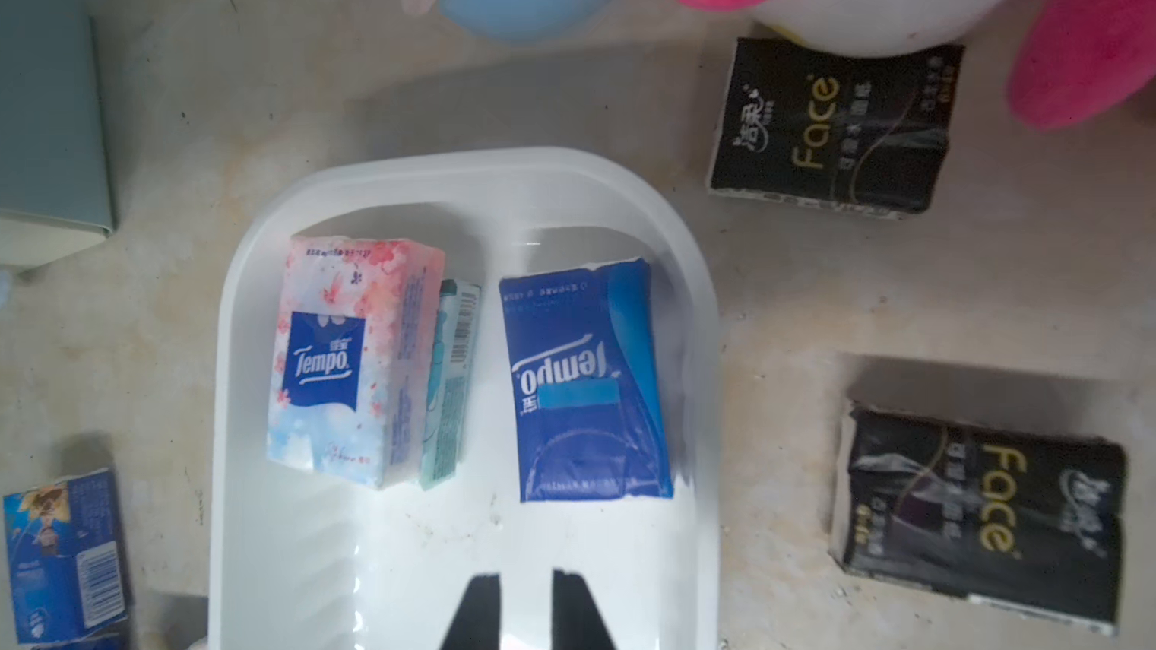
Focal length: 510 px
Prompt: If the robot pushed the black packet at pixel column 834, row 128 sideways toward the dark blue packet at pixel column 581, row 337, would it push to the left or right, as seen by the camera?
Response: left

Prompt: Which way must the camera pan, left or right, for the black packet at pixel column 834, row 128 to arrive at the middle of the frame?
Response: right

